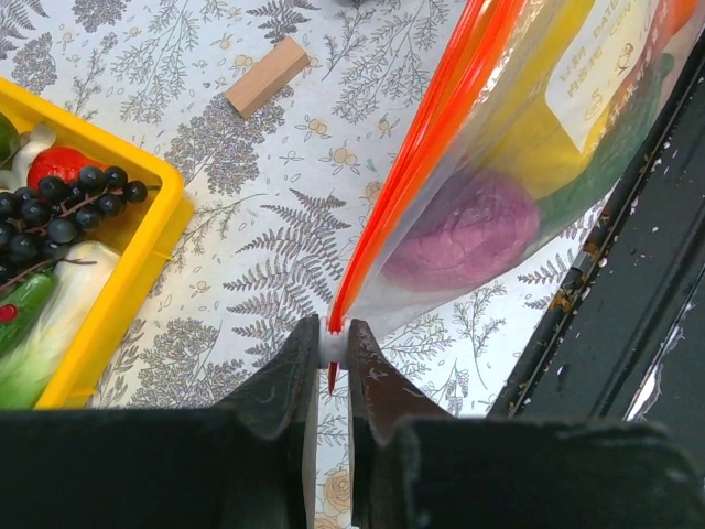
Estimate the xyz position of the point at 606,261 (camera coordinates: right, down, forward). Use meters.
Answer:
(0.183, -0.002, 0.345)

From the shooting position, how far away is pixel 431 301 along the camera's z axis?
0.636ft

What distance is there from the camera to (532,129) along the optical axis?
0.547 feet

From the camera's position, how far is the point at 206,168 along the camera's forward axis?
1.334ft

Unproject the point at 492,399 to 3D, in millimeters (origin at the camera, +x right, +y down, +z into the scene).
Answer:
(100, 97, 340)

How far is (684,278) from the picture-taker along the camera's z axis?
1.096ft

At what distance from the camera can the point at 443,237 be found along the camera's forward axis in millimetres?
170

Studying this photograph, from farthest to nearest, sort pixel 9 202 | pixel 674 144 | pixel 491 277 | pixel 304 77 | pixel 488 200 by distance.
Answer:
pixel 304 77 > pixel 674 144 > pixel 9 202 > pixel 491 277 > pixel 488 200

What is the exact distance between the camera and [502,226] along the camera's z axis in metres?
0.19

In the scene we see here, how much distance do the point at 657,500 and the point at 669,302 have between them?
36.3 centimetres

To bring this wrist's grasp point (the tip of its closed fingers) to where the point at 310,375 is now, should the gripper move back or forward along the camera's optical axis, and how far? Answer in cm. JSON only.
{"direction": "back", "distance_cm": 4.8}

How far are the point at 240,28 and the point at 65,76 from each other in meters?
0.18

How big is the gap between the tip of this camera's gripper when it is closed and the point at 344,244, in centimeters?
23.0

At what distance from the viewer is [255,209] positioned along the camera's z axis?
15.47 inches

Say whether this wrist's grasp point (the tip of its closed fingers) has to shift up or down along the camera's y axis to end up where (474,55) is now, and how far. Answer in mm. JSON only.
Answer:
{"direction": "up", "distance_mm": 74}

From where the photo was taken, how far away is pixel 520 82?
0.14 meters

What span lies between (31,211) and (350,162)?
0.779 ft

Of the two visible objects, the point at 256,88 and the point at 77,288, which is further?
the point at 256,88

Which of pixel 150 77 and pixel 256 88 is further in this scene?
pixel 150 77

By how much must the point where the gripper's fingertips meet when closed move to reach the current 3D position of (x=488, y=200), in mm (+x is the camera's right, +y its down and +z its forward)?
(56, -44, 26)

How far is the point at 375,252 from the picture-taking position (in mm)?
132

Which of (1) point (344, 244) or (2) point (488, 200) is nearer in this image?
(2) point (488, 200)

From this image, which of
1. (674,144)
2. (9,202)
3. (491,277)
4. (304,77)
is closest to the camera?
(491,277)

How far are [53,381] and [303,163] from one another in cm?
24.8

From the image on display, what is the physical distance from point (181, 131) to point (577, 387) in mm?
380

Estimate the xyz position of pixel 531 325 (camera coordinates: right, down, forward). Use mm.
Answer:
(129, 44, 345)

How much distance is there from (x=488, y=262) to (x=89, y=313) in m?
0.28
